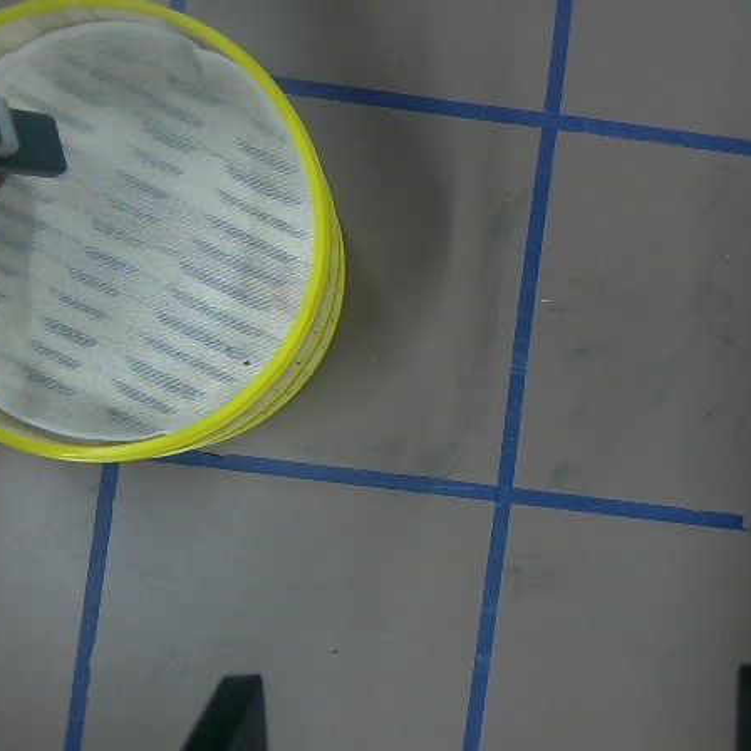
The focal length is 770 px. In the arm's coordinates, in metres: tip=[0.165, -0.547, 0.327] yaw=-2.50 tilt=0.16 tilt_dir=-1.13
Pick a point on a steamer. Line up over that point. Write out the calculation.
Steamer: pixel (319, 218)
Where the gripper would land: (443, 529)
Error right in the picture ≈ -0.060 m
Error up in the picture ≈ 0.158 m
Picture right, in the arm's axes = (cos(yaw), sin(yaw)) = (cos(-2.50), sin(-2.50)) = (-0.801, -0.598)
Picture up, in the arm's axes = (-sin(yaw), cos(yaw)) = (0.598, -0.801)
Move = error right × picture right + error up × picture up = -0.060 × (-0.801, -0.598) + 0.158 × (0.598, -0.801) = (0.143, -0.091) m
Goal = tip + move = (0.165, -0.547) + (0.143, -0.091) = (0.308, -0.638) m
Distance to move = √(0.143² + (-0.091)²) = 0.169 m
Already lined up (within 0.02 m)? 0.169 ≥ 0.02, so no
